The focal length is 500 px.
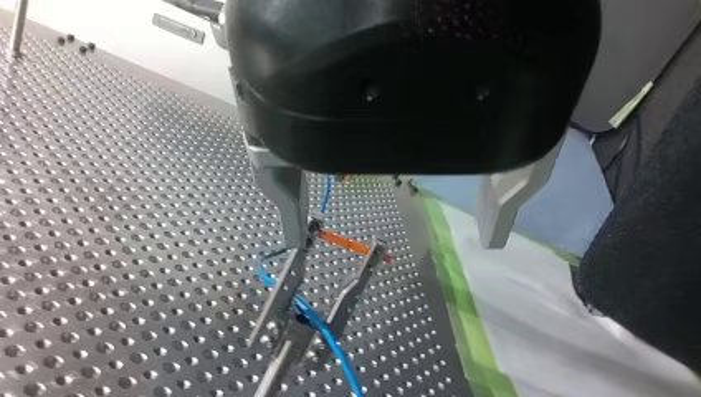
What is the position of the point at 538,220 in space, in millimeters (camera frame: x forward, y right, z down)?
(966, 349, 13)

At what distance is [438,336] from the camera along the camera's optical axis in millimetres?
469

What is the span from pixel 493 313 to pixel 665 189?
0.38 m

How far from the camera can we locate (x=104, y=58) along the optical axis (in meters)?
0.73

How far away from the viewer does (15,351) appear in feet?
0.90

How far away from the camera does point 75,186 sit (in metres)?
0.43

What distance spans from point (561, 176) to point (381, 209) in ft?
1.88

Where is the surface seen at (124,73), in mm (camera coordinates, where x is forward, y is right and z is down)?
(715, -328, -199)

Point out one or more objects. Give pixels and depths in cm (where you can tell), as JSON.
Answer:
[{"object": "forked clip", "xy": [285, 286], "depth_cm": 18.7}, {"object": "blue cable", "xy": [319, 323]}]

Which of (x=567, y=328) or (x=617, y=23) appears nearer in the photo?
(x=567, y=328)

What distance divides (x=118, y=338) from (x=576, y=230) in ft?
2.90

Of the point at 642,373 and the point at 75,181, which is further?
the point at 642,373

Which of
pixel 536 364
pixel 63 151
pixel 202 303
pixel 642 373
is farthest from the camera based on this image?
pixel 642 373

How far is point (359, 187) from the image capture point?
722 millimetres

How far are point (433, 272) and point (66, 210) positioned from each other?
37.8 centimetres

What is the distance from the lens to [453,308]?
0.53m

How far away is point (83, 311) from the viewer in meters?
0.32

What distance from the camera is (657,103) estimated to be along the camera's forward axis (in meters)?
1.14
